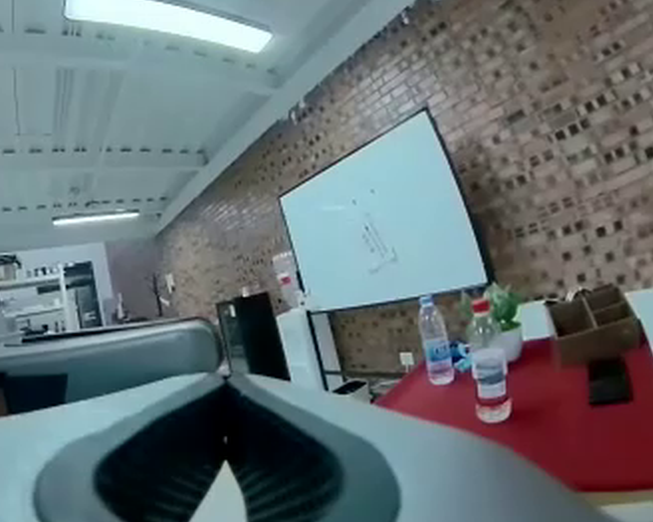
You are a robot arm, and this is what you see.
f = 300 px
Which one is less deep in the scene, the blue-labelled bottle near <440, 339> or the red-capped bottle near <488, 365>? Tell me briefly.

That would be the red-capped bottle.

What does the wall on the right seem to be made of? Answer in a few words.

Brown bricks

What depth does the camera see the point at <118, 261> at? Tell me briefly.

Depth: 4.50 metres.

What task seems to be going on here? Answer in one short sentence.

The gripper may be about to handle items on a table, but it isn't clear which task is under way.

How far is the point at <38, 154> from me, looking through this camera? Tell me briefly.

Maybe 1.98 metres.

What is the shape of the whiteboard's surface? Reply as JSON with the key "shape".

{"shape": "rectangular"}

